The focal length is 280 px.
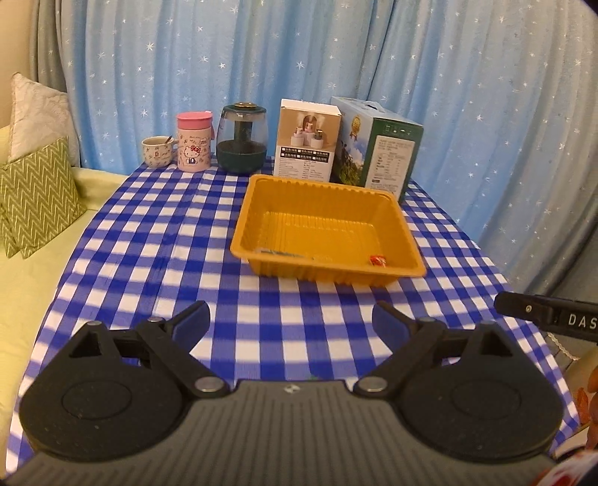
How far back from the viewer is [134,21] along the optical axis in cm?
65.9

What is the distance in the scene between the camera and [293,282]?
39.7 centimetres

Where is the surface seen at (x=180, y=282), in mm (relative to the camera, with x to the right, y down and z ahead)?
(-156, 63, 365)

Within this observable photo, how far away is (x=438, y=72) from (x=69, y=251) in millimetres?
1395

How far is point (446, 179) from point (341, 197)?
23.64 inches

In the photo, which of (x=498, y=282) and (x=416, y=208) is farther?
(x=416, y=208)

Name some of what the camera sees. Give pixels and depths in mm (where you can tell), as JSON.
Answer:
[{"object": "pale blue curtain", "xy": [336, 55], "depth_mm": 633}, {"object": "cream cushion", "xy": [37, 115]}, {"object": "grey curtain", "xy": [46, 41]}, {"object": "yellow-green sofa", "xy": [22, 299]}, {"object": "green zigzag cushion", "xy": [37, 197]}]

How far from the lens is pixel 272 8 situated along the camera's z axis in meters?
0.624

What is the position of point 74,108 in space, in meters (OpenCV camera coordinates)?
(-0.972, -0.576, 0.866)

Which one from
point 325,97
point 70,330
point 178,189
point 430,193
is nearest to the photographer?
point 70,330

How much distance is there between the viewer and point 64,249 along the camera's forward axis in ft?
2.543

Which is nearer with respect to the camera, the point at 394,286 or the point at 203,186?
the point at 394,286

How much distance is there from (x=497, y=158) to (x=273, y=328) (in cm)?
98.3

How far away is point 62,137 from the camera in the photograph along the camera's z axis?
817 millimetres

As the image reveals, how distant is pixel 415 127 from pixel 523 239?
2.716 ft

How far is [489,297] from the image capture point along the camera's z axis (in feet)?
1.346

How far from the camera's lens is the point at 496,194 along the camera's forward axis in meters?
0.872

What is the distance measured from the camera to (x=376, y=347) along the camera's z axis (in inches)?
12.68
